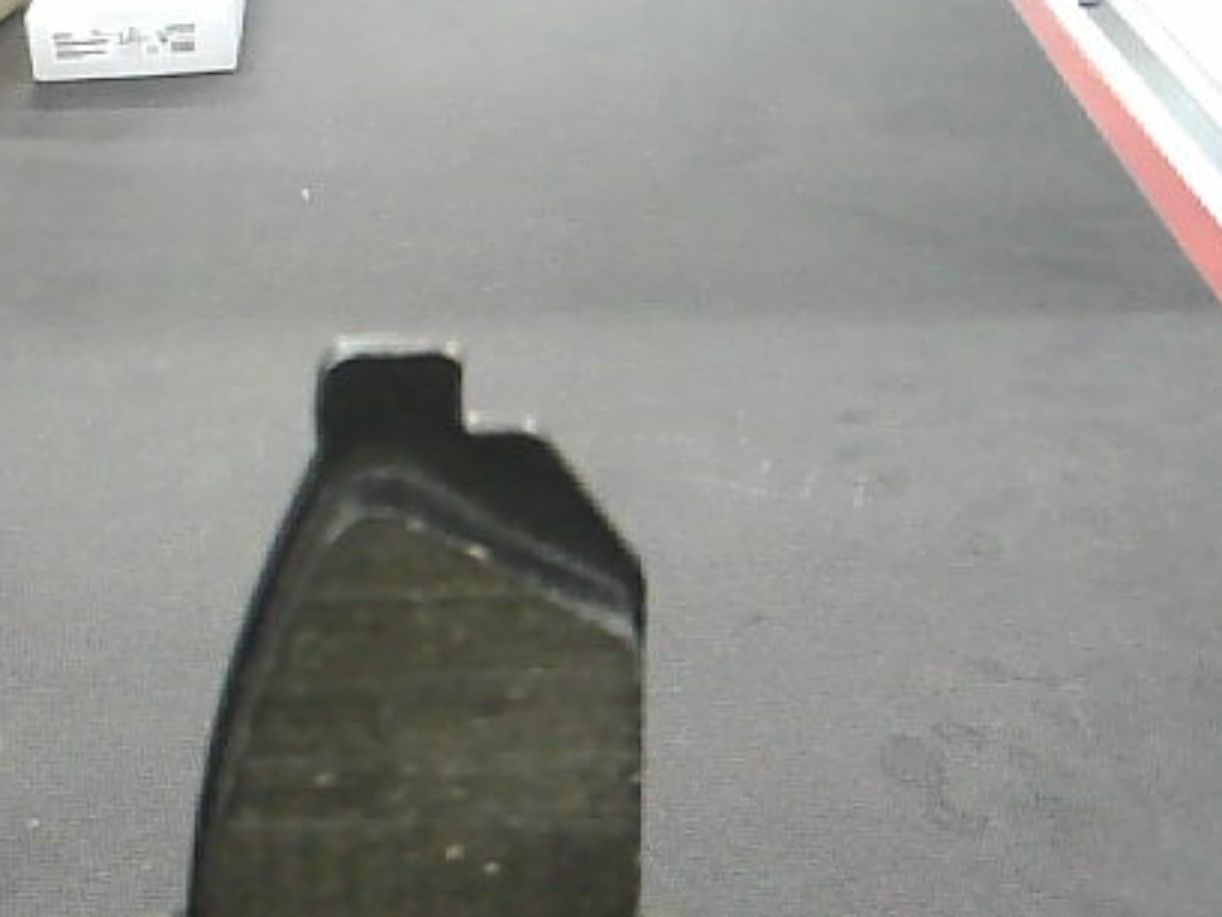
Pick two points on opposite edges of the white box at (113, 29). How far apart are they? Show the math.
Actual size ≈ 13.9 cm
Endpoints: (28, 29), (241, 29)
Size in pixels = 241 − 28 = 213 px
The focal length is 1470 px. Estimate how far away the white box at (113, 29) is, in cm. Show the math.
Depth = focal length × actual size / size in pixels = 1470 × 13.9 / 213 = 95.9 cm
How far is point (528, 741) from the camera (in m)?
0.117
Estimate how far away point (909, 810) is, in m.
0.438
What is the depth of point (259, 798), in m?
0.116
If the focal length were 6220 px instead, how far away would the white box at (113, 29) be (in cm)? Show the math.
Depth = focal length × actual size / size in pixels = 6220 × 13.9 / 213 = 405.9 cm
